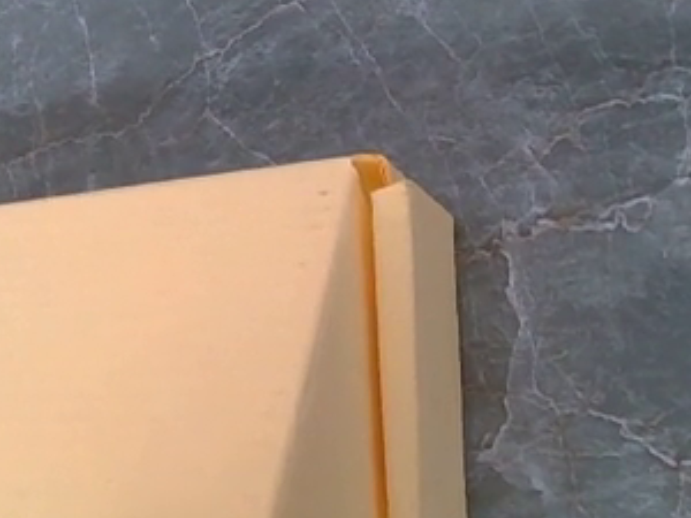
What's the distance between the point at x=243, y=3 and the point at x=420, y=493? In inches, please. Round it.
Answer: approx 5 in
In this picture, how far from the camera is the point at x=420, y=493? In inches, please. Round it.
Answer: Around 5 in.
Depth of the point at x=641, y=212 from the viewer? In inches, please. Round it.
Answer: Estimated at 6 in.
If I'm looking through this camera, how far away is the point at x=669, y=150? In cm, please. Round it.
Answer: 16 cm, roughly.
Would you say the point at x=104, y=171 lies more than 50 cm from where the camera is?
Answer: nope
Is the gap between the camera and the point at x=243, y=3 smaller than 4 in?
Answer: nope
